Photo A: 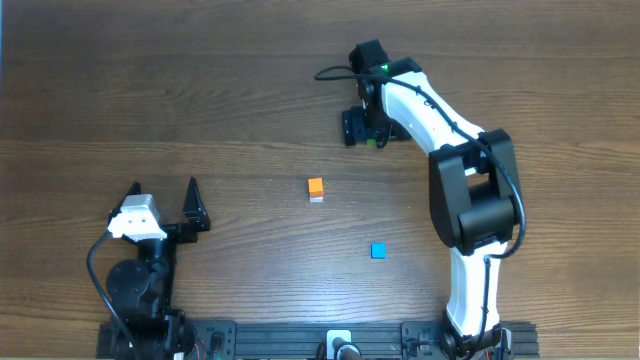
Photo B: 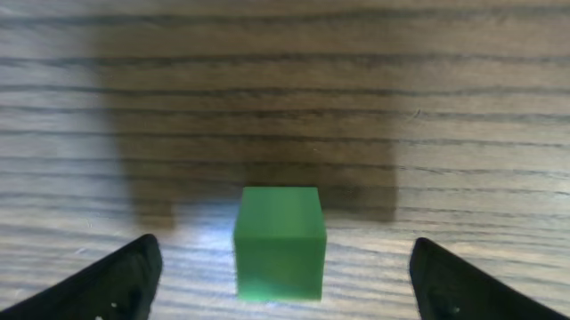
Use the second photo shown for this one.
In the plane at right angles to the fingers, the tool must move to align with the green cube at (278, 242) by 2 millimeters to the left and 16 millimeters up.
